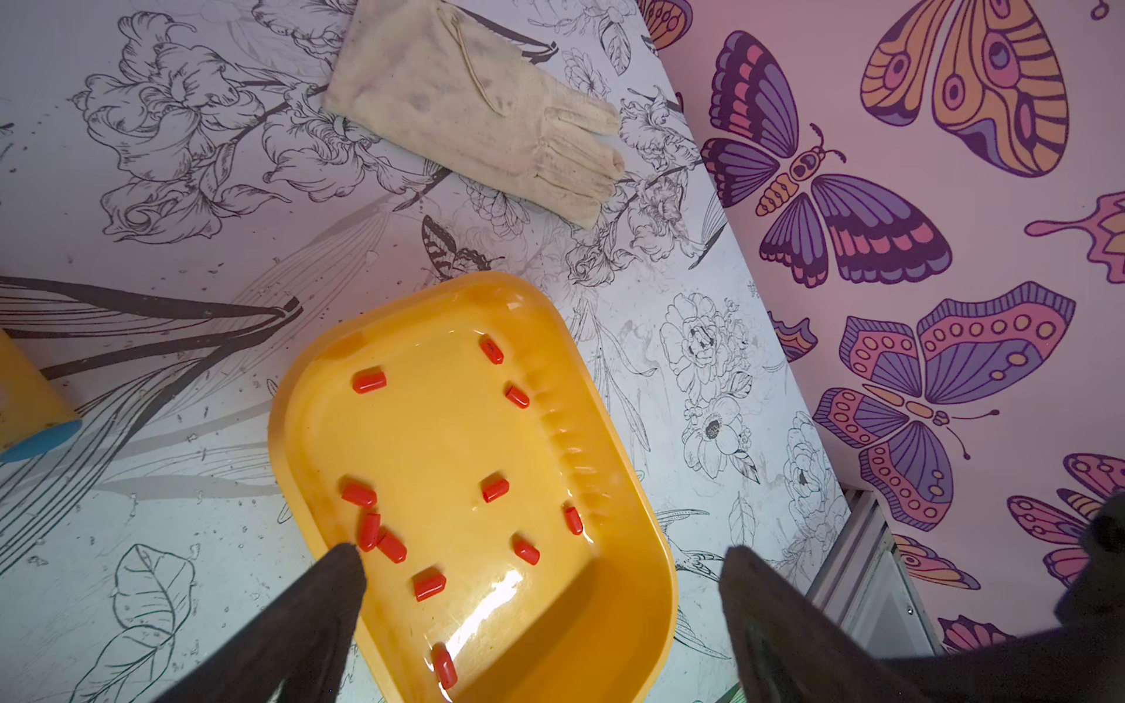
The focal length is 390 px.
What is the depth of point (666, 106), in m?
0.467
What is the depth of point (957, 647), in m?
0.508
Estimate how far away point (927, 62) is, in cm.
35.5
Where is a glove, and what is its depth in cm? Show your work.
Pixel: (431, 81)
Edges: (346, 37), (623, 168)
Span in the image = √((623 − 346)² + (168 − 37)²) = 306 px
True span ≈ 24.8 cm
Depth = focal length × true span / span in the image = 390 × 24.8 / 306 = 31.6 cm
